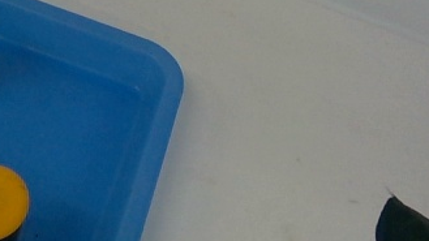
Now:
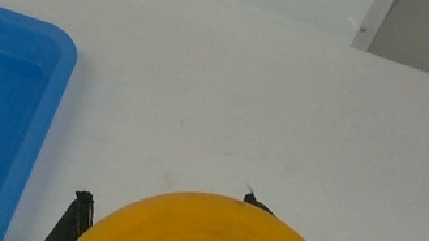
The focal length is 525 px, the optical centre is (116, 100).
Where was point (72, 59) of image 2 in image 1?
[178, 87]
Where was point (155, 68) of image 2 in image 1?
[264, 91]
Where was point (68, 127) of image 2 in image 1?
[172, 165]
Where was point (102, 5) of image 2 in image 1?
[200, 13]
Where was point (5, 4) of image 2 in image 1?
[93, 11]
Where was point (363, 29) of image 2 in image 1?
out of view
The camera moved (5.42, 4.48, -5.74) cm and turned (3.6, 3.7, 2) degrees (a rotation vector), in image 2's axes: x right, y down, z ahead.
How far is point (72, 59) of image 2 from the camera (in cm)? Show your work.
In image 1: (178, 87)
Lens distortion: small
With the camera's turn undone = (178, 87) rotated by (-3.6, -3.7, -2) degrees = (144, 118)
Parallax in x = 144 - 72 = 72 px
Pixels from centre = 144 - 116 = 28 px
Depth = (focal length × move right - pixels from centre × move ahead) / parallax = (525 × 5.42 - 28 × (-5.74)) / 72 = (2845.5 - (-160.72)) / 72 = 3006.22 / 72 = 41.8 cm
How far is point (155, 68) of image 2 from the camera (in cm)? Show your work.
In image 1: (264, 91)
Lens distortion: small
With the camera's turn undone = (264, 91) rotated by (-3.6, -3.7, -2) degrees = (228, 119)
Parallax in x = 228 - 155 = 73 px
Pixels from centre = 228 - 116 = 112 px
Depth = (focal length × move right - pixels from centre × move ahead) / parallax = (525 × 5.42 - 112 × (-5.74)) / 73 = (2845.5 - (-642.88)) / 73 = 3488.38 / 73 = 47.8 cm
